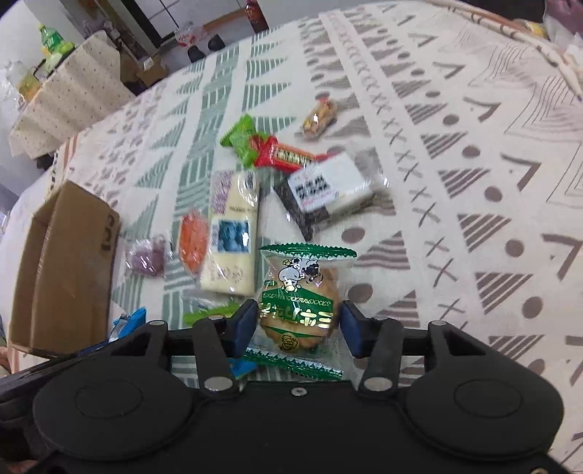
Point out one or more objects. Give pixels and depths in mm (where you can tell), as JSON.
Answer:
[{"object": "box", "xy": [62, 270]}, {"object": "green cracker bag", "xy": [301, 295], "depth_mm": 131}, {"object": "small nut packet", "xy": [321, 115], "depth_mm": 257}]

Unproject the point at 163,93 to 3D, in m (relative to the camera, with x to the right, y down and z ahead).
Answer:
(-0.290, -0.313, 0.470)

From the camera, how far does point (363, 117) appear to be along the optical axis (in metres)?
0.257

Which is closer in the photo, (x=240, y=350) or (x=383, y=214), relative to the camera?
(x=240, y=350)

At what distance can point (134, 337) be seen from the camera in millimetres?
76

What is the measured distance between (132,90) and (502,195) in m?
1.602

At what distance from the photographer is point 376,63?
0.946 feet

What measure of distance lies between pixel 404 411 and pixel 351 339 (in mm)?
59

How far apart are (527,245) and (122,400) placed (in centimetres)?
23.4

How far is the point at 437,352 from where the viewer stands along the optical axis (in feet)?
0.224

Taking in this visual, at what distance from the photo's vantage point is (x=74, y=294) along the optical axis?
20.9cm

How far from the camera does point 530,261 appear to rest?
0.468 ft

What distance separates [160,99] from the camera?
462 millimetres

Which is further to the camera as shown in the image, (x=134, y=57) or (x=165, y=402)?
(x=134, y=57)

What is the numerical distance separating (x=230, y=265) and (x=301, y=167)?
105mm

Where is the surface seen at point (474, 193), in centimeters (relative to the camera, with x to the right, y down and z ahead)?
(13.9, -3.7, 18.1)

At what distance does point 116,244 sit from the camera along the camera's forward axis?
0.974ft

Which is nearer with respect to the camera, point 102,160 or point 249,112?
point 249,112
